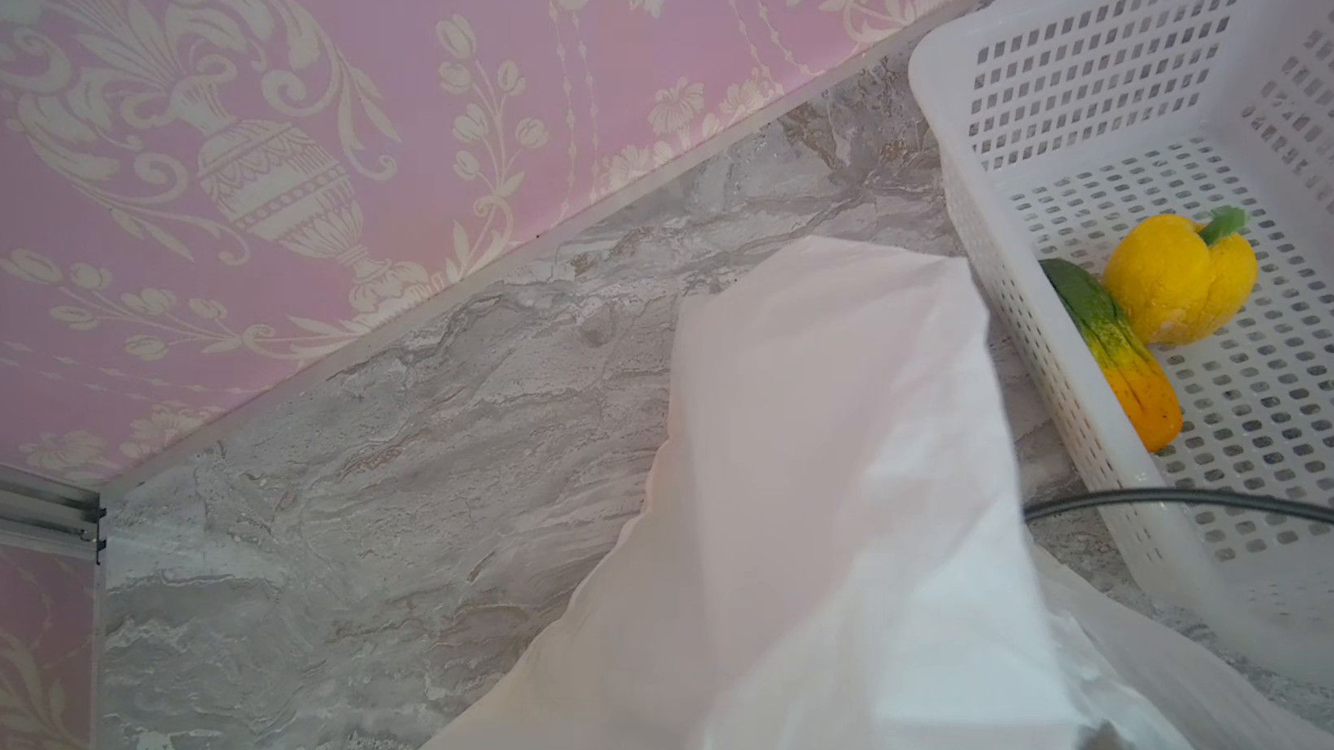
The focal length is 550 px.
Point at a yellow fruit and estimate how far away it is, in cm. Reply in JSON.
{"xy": [1181, 272], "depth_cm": 28.9}
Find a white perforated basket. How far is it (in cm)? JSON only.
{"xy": [1300, 92], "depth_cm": 33.7}
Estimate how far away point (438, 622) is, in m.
0.357
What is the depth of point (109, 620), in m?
0.402
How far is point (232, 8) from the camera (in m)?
0.298
